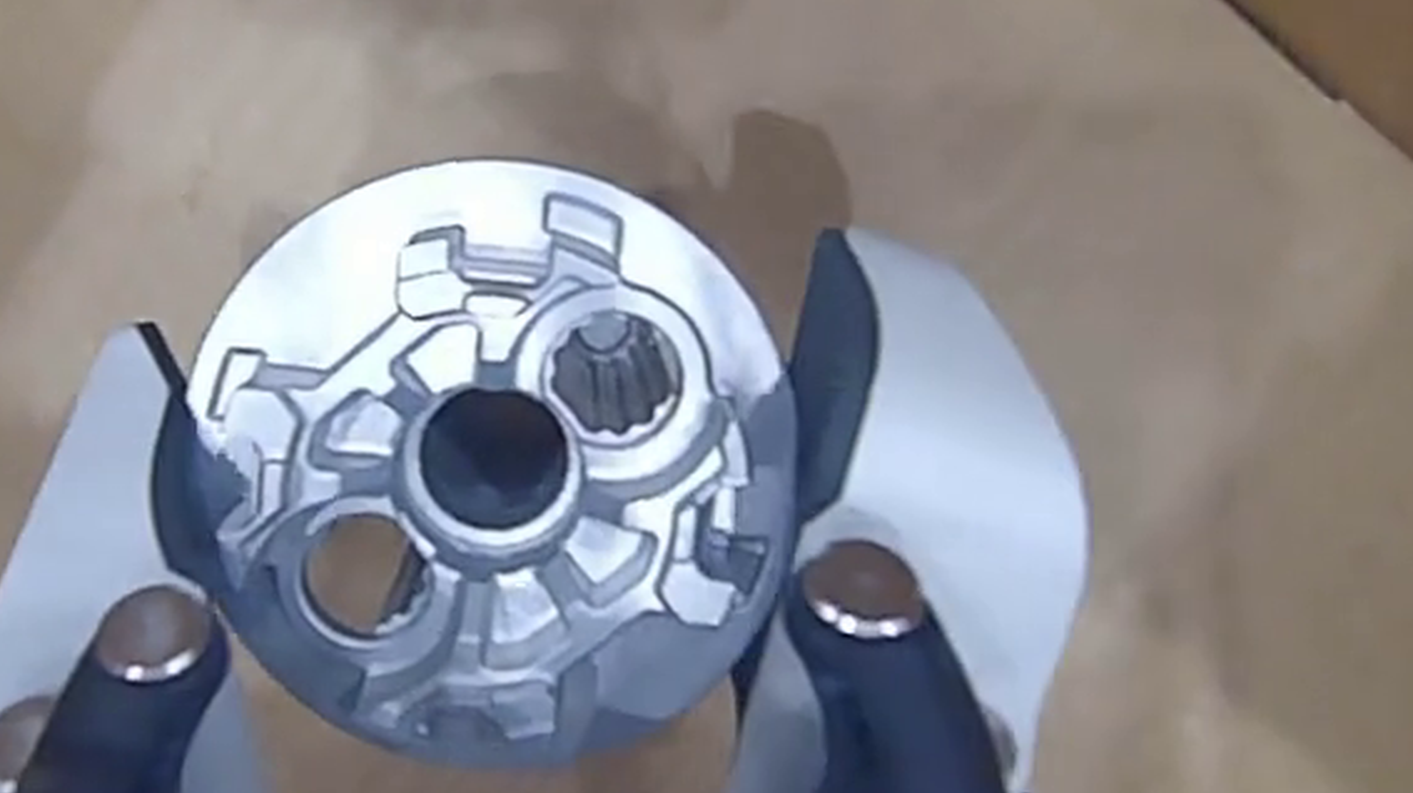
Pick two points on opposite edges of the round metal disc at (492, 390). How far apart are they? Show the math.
True size ≈ 5.2 cm
Edges: (492, 163), (492, 764)
Size in pixels = 764 - 163 = 601 px
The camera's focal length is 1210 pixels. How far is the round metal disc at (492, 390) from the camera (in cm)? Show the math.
Distance = focal length × true size / size in pixels = 1210 × 5.2 / 601 = 10.5 cm
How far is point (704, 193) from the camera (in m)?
0.167
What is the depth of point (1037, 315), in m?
0.167
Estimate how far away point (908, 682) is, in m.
0.077
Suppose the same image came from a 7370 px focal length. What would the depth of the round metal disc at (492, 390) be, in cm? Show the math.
Distance = focal length × true size / size in pixels = 7370 × 5.2 / 601 = 63.8 cm
